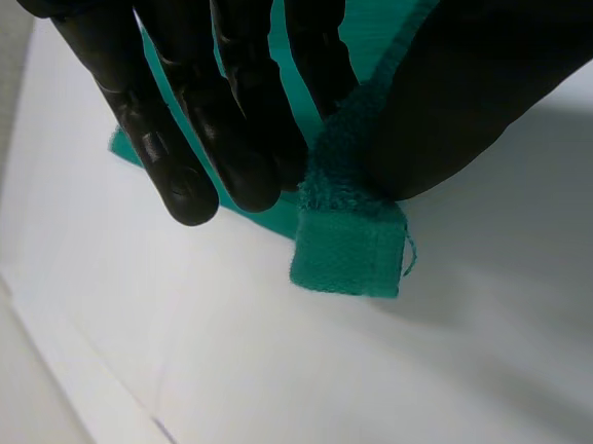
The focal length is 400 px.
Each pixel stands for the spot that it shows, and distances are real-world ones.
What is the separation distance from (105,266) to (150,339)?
103 millimetres

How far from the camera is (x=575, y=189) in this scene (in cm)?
14.6

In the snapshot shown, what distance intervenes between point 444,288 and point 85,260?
36.4 cm

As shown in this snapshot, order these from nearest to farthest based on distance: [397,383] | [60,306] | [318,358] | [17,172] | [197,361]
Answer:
[397,383], [318,358], [197,361], [60,306], [17,172]

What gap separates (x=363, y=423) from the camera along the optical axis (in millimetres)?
194

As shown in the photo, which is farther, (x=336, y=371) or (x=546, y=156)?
(x=336, y=371)

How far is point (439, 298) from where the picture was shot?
175 mm

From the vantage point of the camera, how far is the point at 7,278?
590mm

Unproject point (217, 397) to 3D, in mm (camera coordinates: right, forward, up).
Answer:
(-52, 265, -115)

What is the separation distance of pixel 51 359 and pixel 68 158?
0.226m

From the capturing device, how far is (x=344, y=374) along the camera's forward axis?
20.3 cm

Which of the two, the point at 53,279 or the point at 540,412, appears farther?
the point at 53,279

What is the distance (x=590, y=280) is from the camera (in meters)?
0.141

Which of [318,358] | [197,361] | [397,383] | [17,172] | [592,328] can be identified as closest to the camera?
[592,328]

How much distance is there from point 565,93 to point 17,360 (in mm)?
539

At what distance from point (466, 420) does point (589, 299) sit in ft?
0.223

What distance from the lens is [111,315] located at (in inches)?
14.39

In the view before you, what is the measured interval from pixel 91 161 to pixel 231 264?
0.249 metres

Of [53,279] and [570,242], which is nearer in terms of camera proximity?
[570,242]

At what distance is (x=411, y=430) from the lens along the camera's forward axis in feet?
0.587

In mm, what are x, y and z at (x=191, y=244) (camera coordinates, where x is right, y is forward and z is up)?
(-76, 294, -16)

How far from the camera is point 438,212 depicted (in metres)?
0.177

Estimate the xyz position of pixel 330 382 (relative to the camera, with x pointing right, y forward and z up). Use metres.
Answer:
(0.017, 0.208, -0.083)
